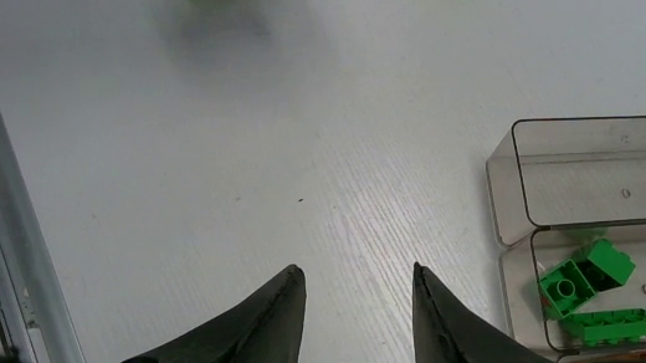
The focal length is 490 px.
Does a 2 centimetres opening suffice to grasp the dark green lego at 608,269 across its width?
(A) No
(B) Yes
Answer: A
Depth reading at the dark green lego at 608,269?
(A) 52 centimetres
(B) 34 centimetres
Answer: B
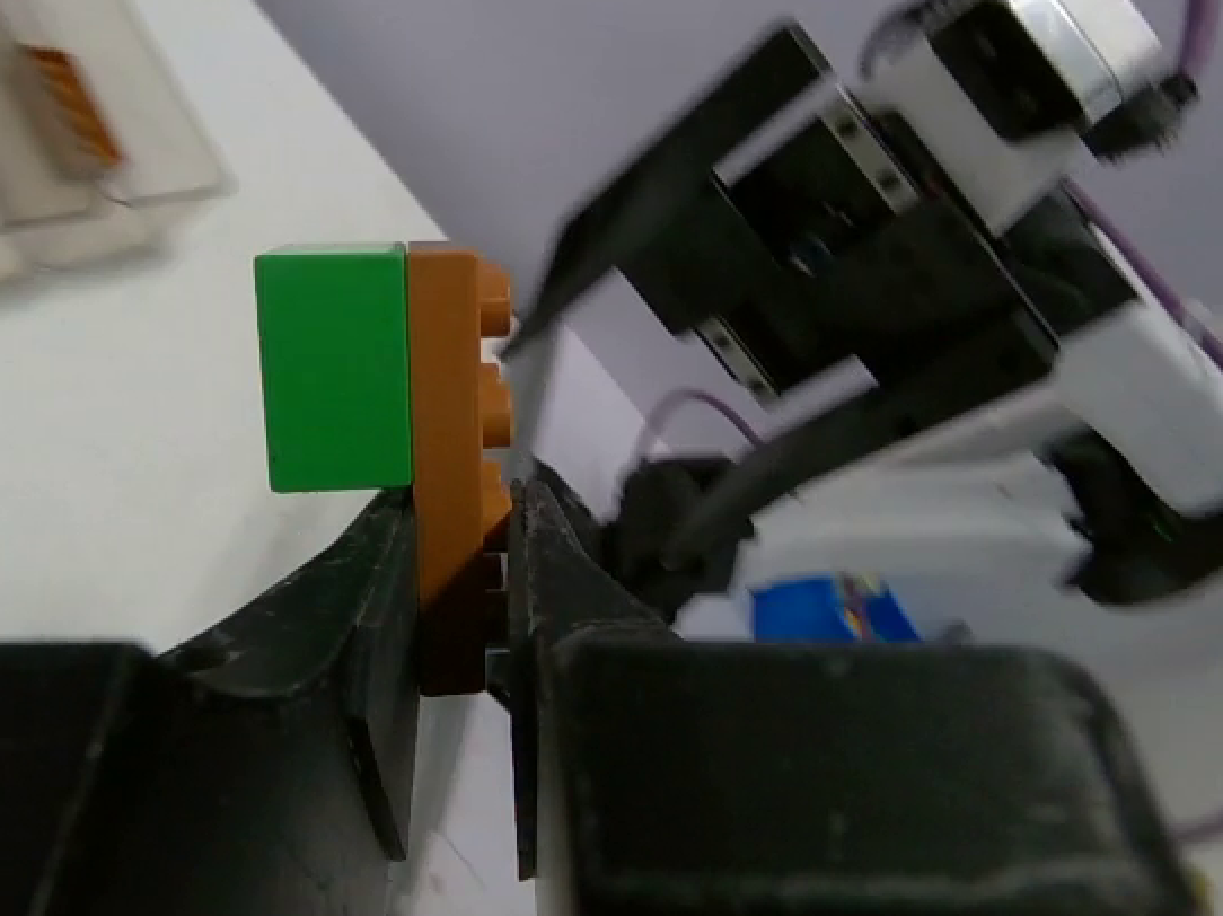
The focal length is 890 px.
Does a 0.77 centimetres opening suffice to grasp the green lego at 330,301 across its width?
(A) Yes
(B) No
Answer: B
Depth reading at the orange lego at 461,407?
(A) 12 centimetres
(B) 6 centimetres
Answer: A
